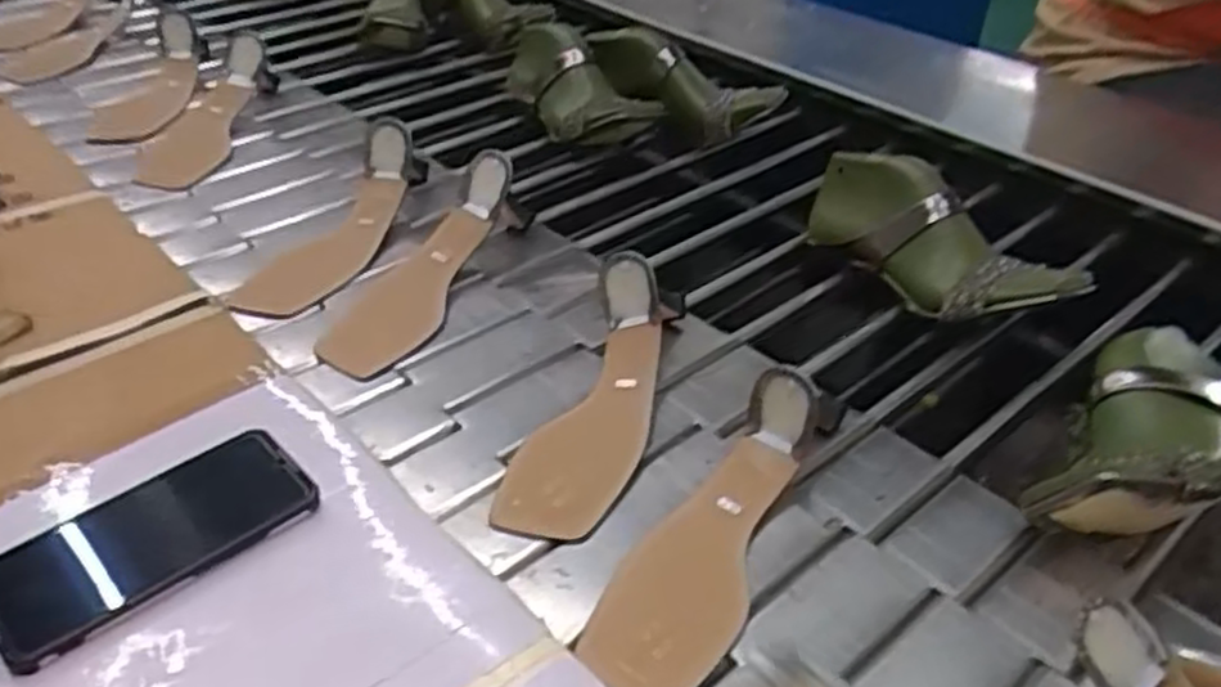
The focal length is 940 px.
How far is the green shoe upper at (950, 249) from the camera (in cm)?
78.1
